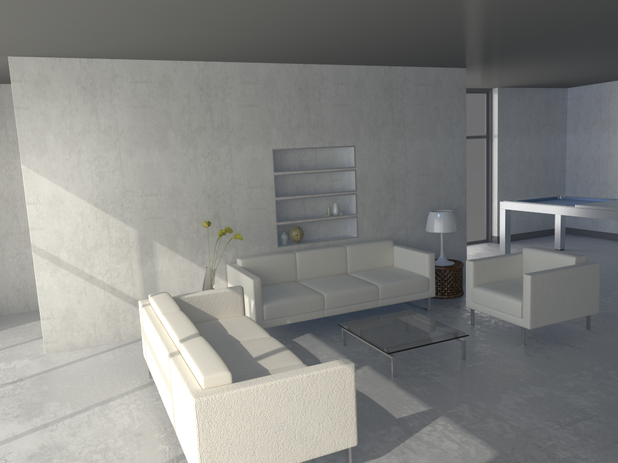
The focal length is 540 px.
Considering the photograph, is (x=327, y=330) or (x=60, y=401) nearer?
(x=60, y=401)

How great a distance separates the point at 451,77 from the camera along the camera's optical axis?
6.09 meters

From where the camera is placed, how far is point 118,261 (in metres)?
4.81

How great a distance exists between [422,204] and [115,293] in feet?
11.2

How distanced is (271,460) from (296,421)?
0.21 meters

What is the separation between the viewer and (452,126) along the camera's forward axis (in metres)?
6.17

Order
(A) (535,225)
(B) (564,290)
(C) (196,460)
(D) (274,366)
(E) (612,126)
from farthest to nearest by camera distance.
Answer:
(A) (535,225)
(E) (612,126)
(B) (564,290)
(D) (274,366)
(C) (196,460)

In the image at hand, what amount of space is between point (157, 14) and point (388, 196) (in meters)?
3.34

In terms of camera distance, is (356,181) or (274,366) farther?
(356,181)

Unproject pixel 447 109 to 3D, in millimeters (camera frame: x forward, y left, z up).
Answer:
(6111, -1582, 1395)

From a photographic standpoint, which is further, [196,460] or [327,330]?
[327,330]

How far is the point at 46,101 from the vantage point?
4.43 meters

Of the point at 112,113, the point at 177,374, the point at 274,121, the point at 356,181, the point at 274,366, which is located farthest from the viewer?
the point at 356,181

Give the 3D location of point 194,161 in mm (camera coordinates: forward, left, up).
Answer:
(4990, 1072, 650)

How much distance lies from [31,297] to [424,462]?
16.3 ft

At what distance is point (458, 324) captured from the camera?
4918 mm

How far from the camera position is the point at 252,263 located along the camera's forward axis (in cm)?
509

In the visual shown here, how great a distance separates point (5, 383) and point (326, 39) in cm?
362

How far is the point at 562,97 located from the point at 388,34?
243 inches

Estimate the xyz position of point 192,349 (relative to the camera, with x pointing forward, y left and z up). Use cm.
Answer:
(274, 59, -60)

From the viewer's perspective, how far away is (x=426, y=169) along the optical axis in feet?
20.0

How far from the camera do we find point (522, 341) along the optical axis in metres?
4.32

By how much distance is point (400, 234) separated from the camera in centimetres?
604
